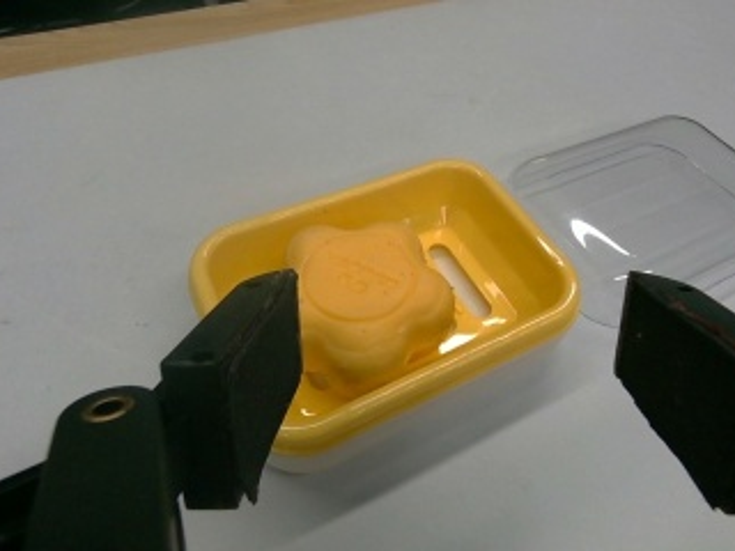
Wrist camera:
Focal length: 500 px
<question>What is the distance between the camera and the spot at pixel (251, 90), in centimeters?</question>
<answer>roughly 30.6 centimeters</answer>
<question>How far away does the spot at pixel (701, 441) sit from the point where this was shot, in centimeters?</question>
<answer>roughly 7.2 centimeters</answer>
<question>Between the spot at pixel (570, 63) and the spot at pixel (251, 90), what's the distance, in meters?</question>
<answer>roughly 0.216 meters</answer>
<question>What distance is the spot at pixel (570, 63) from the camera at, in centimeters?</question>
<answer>roughly 33.6 centimeters</answer>
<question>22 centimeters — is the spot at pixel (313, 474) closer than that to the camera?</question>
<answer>yes</answer>
